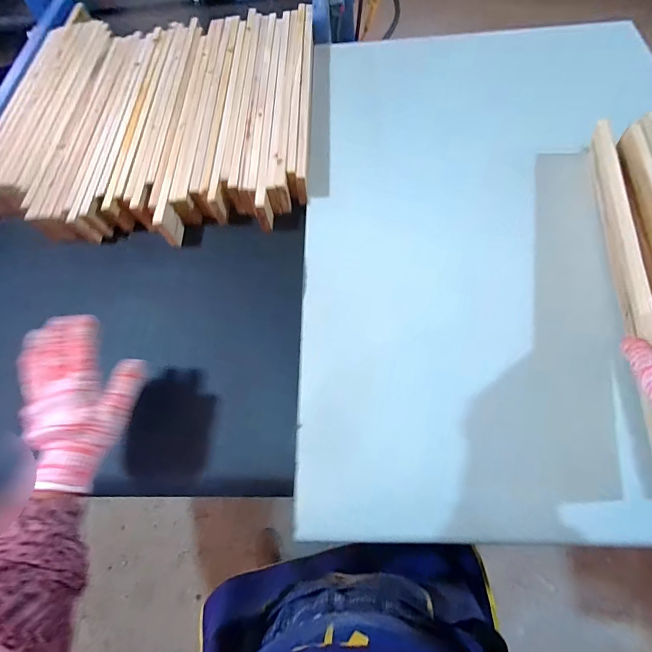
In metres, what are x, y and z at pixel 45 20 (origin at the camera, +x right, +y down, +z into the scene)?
(-0.645, -0.703, 0.839)

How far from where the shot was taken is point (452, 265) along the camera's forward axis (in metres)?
0.560

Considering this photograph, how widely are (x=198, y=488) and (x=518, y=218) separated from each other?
60.4 centimetres

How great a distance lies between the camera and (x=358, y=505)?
0.428m

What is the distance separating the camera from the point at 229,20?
76.4 cm

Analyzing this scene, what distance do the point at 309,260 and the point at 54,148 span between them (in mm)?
513

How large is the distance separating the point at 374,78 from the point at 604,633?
5.043ft

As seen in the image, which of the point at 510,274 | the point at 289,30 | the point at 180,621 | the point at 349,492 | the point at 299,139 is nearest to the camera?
the point at 349,492

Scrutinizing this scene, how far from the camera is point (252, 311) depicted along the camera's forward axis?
1.795ft

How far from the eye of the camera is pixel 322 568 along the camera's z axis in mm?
688

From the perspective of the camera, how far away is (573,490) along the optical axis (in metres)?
0.401

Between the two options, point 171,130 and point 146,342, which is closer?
point 146,342

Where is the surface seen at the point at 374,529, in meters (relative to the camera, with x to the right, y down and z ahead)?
(0.056, 0.230, 0.416)

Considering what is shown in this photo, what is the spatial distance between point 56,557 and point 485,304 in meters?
0.553

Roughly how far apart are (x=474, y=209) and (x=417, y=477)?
43.2 cm

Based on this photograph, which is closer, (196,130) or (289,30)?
(196,130)

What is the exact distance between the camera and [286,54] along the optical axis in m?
0.692

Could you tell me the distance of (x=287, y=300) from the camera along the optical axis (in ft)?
1.826

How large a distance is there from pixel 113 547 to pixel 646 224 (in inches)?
63.69

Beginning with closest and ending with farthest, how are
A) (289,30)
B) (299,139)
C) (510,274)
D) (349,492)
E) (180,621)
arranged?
(349,492) → (510,274) → (299,139) → (289,30) → (180,621)

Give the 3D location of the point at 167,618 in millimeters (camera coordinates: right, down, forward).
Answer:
(-484, 896, 1138)

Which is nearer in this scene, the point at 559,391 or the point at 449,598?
the point at 559,391

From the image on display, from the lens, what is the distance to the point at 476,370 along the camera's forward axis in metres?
0.469
